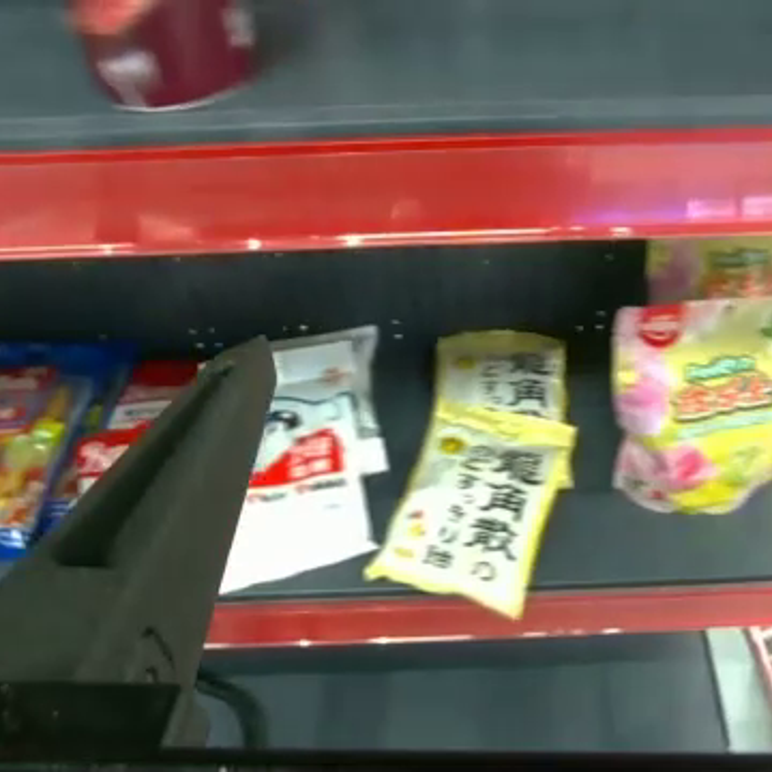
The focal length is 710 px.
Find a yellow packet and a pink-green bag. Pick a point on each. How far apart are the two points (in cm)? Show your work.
Yellow packet: at (479, 459), depth ≈ 63.3 cm
Pink-green bag: at (715, 397), depth ≈ 54.0 cm
Difference across the image ≈ 19.0 cm
Depth difference = 63.3 − 54.0 = 9.3 cm
Total distance = √(difference across the image² + depth difference²) = √(19.0² + 9.3²) = 21.2 cm
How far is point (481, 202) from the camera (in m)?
0.272
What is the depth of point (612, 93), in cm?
26.6
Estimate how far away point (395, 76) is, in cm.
28.1
